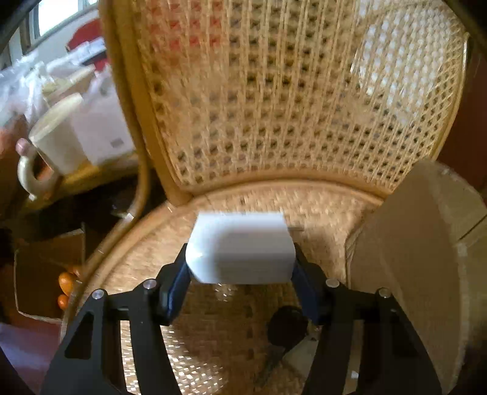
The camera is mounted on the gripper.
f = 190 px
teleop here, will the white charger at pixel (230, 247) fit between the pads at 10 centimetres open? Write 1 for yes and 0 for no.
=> 1
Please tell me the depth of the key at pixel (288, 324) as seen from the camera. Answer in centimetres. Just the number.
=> 11.2
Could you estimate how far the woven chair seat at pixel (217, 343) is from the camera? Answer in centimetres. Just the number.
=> 10.5
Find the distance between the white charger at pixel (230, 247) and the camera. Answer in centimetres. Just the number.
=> 9.8
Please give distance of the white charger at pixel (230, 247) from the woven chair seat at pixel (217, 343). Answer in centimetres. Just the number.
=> 7.9
